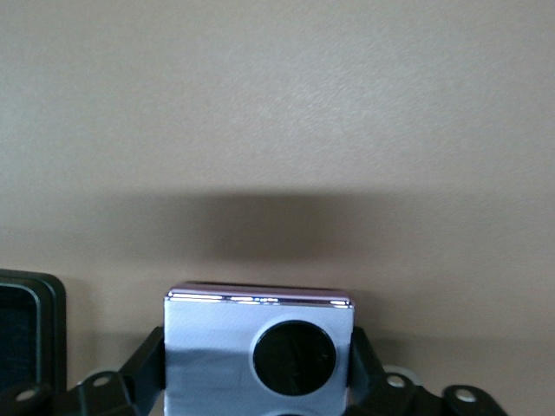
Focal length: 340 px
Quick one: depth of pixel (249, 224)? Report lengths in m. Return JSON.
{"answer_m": 0.142}
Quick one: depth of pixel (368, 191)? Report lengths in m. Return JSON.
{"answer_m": 0.137}
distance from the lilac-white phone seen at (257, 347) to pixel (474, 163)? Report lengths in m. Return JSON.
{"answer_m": 0.112}
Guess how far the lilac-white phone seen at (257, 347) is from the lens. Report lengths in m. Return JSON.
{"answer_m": 0.129}
